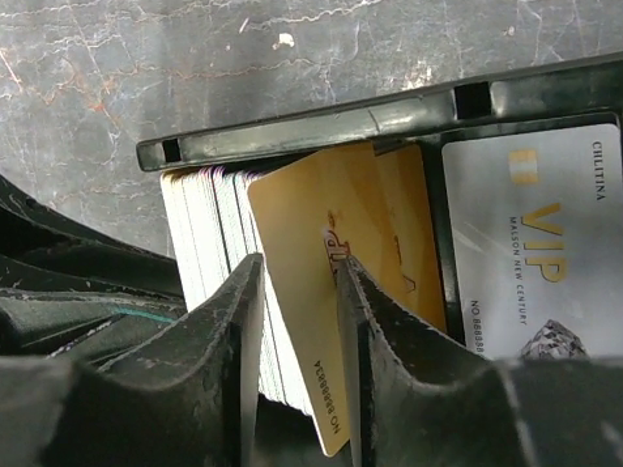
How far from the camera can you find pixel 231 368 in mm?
85

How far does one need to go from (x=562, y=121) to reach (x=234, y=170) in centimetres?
10.5

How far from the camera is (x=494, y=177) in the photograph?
17.1 cm

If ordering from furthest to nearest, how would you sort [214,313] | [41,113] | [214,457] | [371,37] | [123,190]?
[41,113] → [123,190] → [371,37] → [214,313] → [214,457]

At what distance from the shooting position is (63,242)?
0.21 meters

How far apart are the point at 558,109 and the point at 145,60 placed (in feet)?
0.72

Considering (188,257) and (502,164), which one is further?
(188,257)

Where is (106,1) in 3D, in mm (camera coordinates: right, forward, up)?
(-108, 261, 122)

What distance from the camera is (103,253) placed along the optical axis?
0.22m

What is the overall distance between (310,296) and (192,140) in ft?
0.18

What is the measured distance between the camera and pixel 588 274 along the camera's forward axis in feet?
0.54

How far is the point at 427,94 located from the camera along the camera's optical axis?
0.11 m

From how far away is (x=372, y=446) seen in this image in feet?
0.26

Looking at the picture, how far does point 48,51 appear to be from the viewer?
0.30 meters

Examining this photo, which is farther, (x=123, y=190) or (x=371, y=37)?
(x=123, y=190)

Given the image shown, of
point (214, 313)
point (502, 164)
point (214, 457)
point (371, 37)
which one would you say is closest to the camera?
point (214, 457)

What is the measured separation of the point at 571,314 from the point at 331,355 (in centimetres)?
8.2

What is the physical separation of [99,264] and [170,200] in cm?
5.1

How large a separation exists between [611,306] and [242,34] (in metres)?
0.18

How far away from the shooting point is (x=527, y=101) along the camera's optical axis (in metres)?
0.10

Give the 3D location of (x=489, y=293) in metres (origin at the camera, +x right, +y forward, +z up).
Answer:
(0.063, 0.183, -0.021)

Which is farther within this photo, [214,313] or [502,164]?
[502,164]

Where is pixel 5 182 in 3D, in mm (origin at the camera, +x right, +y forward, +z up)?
(-128, 210, 21)
